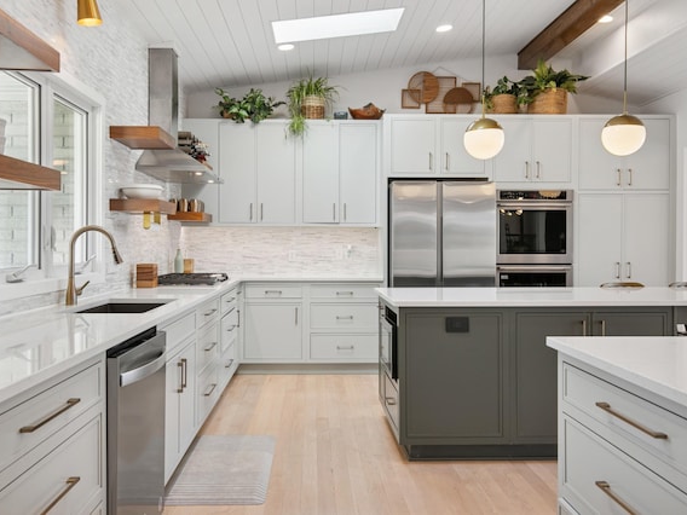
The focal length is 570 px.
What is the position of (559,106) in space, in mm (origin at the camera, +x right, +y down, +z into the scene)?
(2050, -1430, 5412)

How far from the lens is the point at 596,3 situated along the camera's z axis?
4.16 meters

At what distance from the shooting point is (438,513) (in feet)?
8.44

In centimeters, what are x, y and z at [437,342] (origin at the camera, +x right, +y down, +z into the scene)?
(52, 48, 318)

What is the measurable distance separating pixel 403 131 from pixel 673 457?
173 inches

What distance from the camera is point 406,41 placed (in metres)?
5.10

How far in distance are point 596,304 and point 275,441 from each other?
6.76ft

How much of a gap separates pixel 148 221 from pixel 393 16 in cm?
253

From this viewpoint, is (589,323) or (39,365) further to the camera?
(589,323)

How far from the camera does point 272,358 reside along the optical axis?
5.39m

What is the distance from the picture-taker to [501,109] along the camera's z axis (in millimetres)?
5428

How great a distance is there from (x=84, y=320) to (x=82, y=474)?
74 centimetres

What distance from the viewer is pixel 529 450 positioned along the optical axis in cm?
328

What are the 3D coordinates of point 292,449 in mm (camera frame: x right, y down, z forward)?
(-306, 1142, 3387)

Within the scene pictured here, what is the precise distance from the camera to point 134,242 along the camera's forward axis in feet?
13.7

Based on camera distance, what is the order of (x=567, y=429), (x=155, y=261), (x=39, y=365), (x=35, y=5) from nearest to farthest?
(x=39, y=365) < (x=567, y=429) < (x=35, y=5) < (x=155, y=261)

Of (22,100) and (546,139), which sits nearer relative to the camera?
(22,100)

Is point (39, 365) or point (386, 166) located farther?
point (386, 166)

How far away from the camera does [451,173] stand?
531 centimetres

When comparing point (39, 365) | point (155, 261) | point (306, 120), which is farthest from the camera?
point (306, 120)

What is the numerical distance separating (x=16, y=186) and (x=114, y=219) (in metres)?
1.71

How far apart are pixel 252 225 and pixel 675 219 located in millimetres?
4059

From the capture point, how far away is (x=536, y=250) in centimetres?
532
